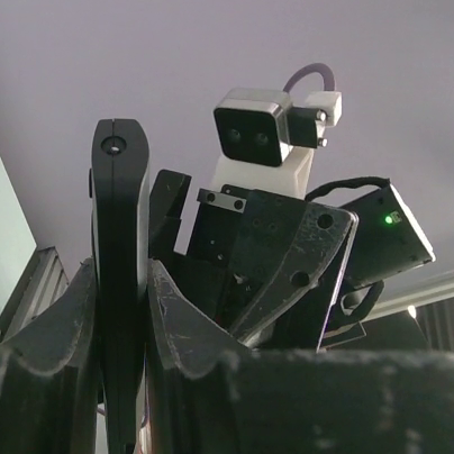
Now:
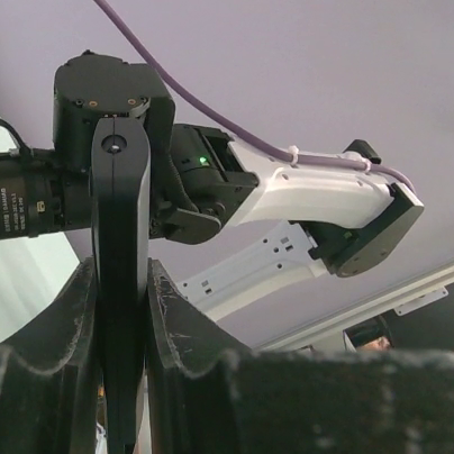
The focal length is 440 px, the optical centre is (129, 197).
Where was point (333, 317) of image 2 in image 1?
hidden
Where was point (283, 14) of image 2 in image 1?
[306, 11]
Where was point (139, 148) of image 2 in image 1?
moved
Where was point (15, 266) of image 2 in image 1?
out of view
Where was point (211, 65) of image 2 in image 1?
[217, 53]
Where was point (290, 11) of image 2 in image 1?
[314, 10]
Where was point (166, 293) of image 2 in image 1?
on the gripper
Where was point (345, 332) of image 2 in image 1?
hidden
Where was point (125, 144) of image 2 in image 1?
moved
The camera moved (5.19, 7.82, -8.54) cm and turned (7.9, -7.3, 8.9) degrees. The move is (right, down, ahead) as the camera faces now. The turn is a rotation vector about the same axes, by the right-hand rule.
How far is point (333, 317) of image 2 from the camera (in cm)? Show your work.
In image 1: hidden, so can't triangulate
Depth by eye ≈ 86.4 cm
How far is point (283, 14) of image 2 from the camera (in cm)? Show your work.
In image 1: (306, 11)
Lens distortion: small
Without the rotation = (306, 11) rotated by (-7.9, 7.3, -8.9) degrees = (336, 42)
Disparity in x = 336 - 283 = 53 px
Pixels from centre = 336 - 129 = 207 px
Depth = (focal length · move right - pixels from centre · move ahead) / disparity = (440 · 5.19 - 207 · (-8.54)) / 53 = (2283.6 - (-1767.78)) / 53 = 4051.38 / 53 = 76.4 cm
